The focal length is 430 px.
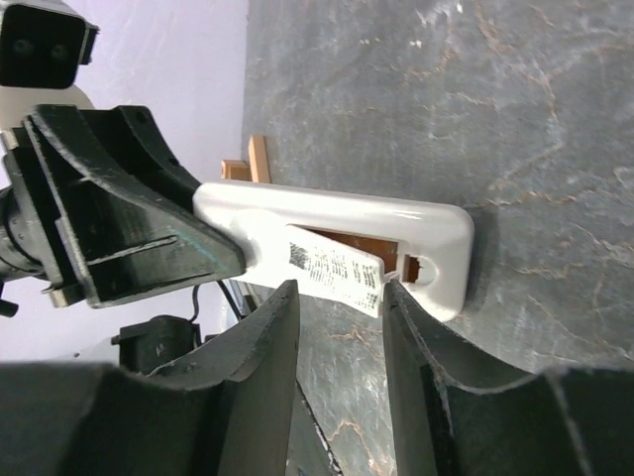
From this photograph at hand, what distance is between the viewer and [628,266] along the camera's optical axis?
0.114 m

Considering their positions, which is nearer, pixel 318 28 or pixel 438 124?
pixel 438 124

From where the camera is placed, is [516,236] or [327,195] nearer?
[516,236]

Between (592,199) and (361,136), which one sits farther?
(361,136)

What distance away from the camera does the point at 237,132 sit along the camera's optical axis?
0.715 metres

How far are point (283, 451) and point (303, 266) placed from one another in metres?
0.085

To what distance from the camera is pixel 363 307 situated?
0.542 feet

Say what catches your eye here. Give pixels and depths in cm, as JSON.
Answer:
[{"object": "battery cover", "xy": [338, 266], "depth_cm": 16.7}]

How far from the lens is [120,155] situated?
24.3cm

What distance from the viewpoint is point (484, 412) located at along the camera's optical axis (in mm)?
45

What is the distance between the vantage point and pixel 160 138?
0.251 m

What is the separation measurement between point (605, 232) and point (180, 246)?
0.173 m

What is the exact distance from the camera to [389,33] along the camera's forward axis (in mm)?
237

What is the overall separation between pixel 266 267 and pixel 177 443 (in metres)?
0.148

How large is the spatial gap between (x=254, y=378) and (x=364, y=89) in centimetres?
23.0

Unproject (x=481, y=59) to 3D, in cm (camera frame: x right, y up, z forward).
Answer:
(6.7, 7.2, 16.8)

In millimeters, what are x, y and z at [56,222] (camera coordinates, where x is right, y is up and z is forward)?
(-126, 7, 215)

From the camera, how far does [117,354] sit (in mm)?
448
